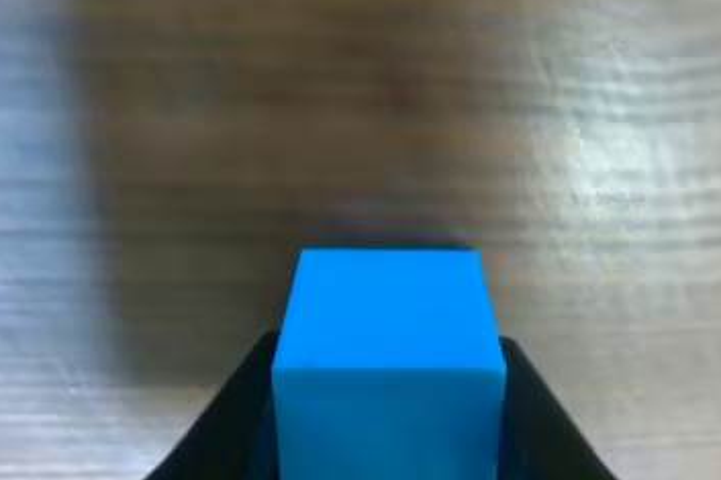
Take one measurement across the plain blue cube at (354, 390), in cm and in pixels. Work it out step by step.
True size: about 2.5 cm
Opposite edges: (274, 390), (503, 390)
Apparent size = 503 - 274 = 229 px
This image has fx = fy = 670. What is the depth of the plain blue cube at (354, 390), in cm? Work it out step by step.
Distance = focal length * true size / apparent size = 670 * 2.5 / 229 = 7.3 cm
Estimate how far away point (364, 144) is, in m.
0.09
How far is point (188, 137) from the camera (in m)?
0.09
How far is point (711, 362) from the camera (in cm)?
10.7
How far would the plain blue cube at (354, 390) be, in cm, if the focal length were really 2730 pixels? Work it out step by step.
Distance = focal length * true size / apparent size = 2730 * 2.5 / 229 = 29.8 cm
